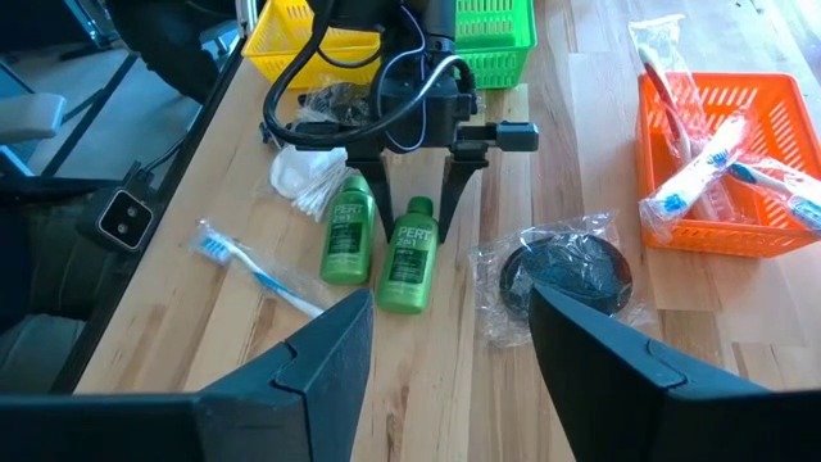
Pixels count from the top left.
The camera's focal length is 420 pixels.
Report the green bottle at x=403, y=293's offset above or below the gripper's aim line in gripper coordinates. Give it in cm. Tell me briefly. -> Move 9.8 cm down.
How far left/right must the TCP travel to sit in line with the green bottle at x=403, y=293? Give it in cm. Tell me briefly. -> Approximately 2.2 cm to the left.
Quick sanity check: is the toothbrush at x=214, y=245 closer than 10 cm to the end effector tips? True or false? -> False.
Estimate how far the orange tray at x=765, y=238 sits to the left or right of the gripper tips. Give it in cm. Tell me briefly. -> Probably 22.0 cm to the right.
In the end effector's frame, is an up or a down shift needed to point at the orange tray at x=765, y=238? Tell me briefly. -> The gripper should go down.
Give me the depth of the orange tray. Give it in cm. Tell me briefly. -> Depth: 27.3 cm.
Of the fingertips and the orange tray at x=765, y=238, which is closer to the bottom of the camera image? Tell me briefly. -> The fingertips are nearer the bottom of the camera image than the orange tray at x=765, y=238.
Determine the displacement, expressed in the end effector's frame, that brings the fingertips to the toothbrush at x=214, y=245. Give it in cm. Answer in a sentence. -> It's 19.2 cm to the left, 8.6 cm down and 24.1 cm forward.
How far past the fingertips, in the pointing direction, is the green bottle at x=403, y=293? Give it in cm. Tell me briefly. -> Approx. 17.8 cm.
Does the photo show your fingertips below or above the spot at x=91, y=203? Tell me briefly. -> In the photo, the fingertips are below the spot at x=91, y=203.
